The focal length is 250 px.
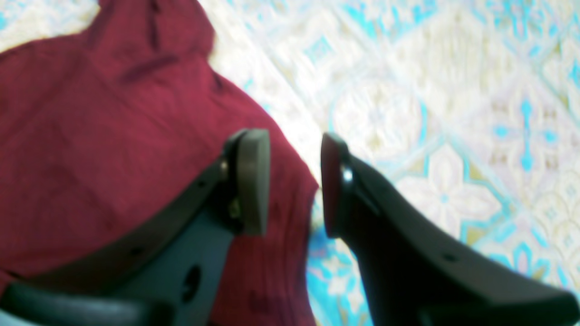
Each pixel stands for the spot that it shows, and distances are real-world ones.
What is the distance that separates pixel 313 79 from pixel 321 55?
2.6cm

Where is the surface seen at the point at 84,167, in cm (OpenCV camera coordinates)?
(-19.5, 0.4, 23.5)

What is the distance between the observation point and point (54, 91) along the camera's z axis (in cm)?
25.4

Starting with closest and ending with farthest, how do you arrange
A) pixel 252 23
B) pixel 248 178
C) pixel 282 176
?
pixel 248 178
pixel 282 176
pixel 252 23

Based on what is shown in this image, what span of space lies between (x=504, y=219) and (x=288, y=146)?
18.7 cm

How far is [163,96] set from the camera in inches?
9.53

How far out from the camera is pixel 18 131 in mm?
247

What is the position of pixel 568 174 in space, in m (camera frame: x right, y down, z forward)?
(0.231, 0.008, 0.201)

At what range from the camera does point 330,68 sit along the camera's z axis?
234 millimetres

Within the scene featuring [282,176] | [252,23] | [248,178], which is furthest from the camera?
[252,23]

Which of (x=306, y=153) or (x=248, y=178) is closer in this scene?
(x=248, y=178)

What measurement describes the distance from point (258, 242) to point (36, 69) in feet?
0.984

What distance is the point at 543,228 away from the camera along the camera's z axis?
19.6cm

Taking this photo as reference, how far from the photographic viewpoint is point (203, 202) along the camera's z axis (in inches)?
2.97

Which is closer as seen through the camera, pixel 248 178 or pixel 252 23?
pixel 248 178

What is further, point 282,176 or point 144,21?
point 144,21

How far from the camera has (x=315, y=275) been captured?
20.2 cm

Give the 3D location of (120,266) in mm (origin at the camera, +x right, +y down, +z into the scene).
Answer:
(-35, 21, 51)

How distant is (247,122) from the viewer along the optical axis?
0.230 meters

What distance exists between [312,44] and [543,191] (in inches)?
9.28

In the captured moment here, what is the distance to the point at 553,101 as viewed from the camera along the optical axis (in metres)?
0.213

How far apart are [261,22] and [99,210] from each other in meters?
0.237

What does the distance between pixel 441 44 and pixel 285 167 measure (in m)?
0.185
